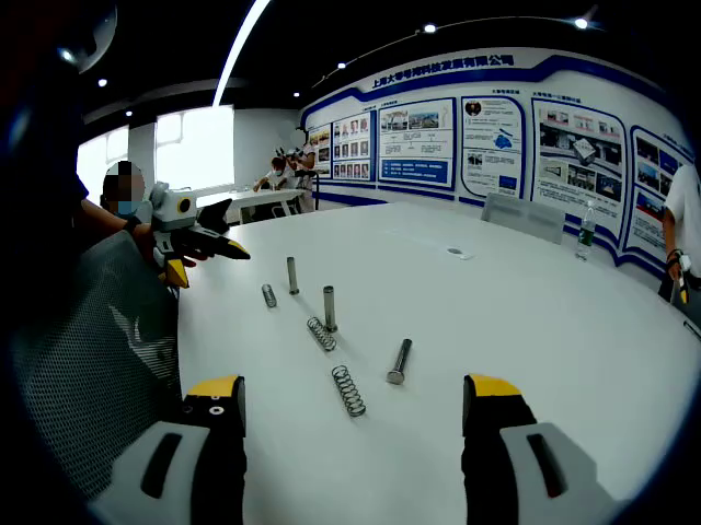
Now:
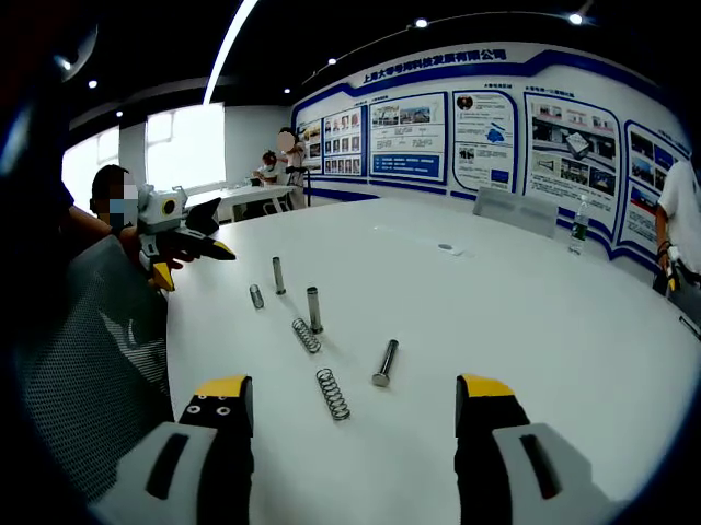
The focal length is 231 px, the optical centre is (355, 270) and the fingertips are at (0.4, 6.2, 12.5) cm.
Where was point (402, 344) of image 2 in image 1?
[415, 343]
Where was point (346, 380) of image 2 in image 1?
[361, 377]
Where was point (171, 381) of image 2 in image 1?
[182, 378]
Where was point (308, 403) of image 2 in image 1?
[323, 400]
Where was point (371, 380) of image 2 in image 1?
[386, 377]
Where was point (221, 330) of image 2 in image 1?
[233, 328]
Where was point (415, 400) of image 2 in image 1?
[428, 398]
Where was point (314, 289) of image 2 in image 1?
[331, 288]
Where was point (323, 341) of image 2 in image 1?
[338, 340]
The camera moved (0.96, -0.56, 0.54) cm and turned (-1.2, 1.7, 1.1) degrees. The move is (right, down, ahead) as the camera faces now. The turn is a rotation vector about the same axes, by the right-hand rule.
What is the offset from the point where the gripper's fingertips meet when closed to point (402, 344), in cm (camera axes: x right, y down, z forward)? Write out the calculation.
Match in image 1: (415, 343)
Lens distortion: small
With the camera's turn undone = (415, 343) rotated by (1.2, -1.7, -1.1) degrees = (409, 336)
Shift in y = 336 - 344 = -8 px, too small to triangulate
Depth by eye ≈ 24.8 cm
Right of the camera ≈ 5.3 cm
Down from the camera ≈ 8.4 cm
From the fingertips = (right, down, depth) - fingertips = (5.3, 8.4, 24.8) - (0.4, 6.2, 12.5) = (4.9, 2.2, 12.3) cm
Between the fingers? no
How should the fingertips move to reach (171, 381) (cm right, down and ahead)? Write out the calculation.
Match in image 1: (182, 378)
Lens distortion: too large to triangulate
Depth by eye ≈ 17.0 cm
Right of the camera ≈ -20.0 cm
Down from the camera ≈ 12.1 cm
From the fingertips = (right, down, depth) - fingertips = (-20.0, 12.1, 17.0) - (0.4, 6.2, 12.5) = (-20.4, 5.9, 4.5) cm
Between the fingers? no
